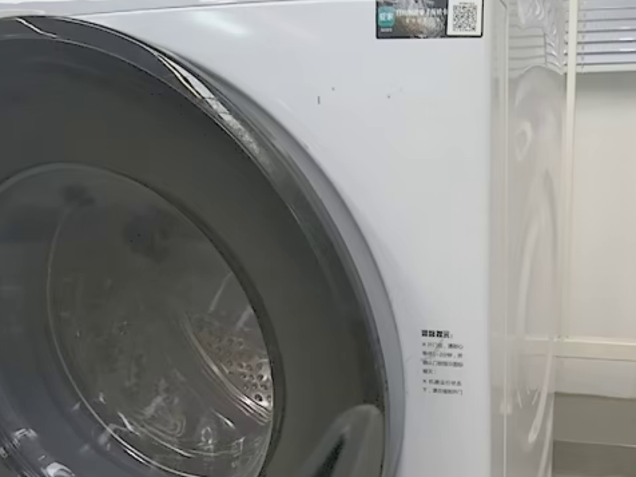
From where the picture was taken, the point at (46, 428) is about 64.2 cm away.
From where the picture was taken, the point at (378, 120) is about 43.0 cm away.
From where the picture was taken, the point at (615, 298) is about 134.1 cm away.
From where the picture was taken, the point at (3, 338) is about 63.6 cm away.
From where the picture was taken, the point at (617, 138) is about 131.6 cm away.
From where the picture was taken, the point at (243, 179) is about 42.7 cm away.
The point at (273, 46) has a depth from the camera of 45.3 cm.
